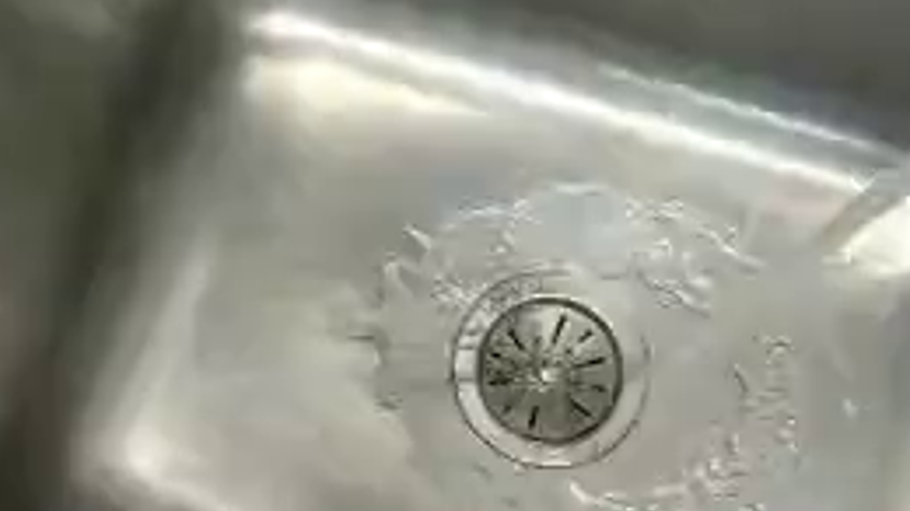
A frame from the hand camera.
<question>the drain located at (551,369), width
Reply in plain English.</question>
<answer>108 mm, roughly.</answer>
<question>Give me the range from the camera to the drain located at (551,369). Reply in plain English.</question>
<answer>About 487 mm from the camera.</answer>
